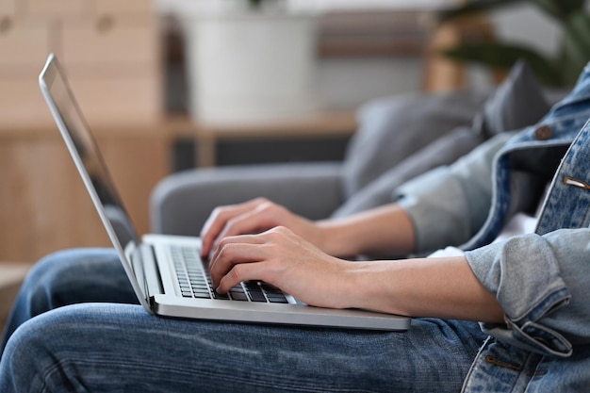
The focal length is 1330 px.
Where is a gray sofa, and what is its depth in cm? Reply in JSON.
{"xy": [366, 159], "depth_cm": 190.2}
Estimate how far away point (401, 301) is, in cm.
120.4
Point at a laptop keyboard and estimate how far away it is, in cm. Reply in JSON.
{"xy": [204, 283], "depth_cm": 129.3}
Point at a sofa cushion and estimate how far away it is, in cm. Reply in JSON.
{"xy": [442, 145], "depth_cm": 176.3}
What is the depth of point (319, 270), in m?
1.208
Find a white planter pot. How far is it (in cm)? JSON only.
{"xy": [251, 66], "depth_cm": 236.1}
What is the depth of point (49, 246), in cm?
231.7
